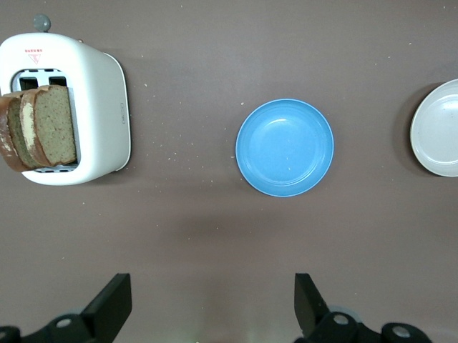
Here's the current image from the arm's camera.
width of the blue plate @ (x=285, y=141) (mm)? 197 millimeters
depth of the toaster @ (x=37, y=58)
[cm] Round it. 39 centimeters
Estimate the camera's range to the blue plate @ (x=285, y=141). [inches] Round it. 23 inches
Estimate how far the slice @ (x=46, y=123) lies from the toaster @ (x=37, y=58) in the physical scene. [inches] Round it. 4 inches
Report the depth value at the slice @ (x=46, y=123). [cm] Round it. 36 centimeters
